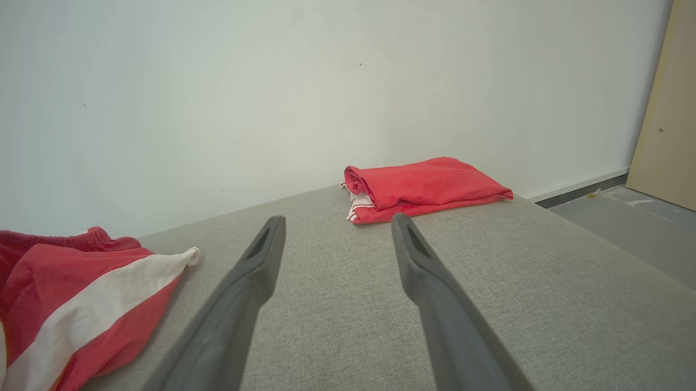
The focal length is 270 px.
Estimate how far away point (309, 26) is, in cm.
52.9
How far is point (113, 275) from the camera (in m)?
0.231
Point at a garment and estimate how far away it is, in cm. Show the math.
Position in the image: (428, 186)
Edge pixels: (350, 195), (495, 181)
Size in the image = √((495 − 350)² + (195 − 181)²) = 146 px
True size ≈ 20.6 cm
Distance = focal length × true size / size in the image = 270 × 20.6 / 146 = 38.1 cm
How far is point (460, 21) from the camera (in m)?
0.576
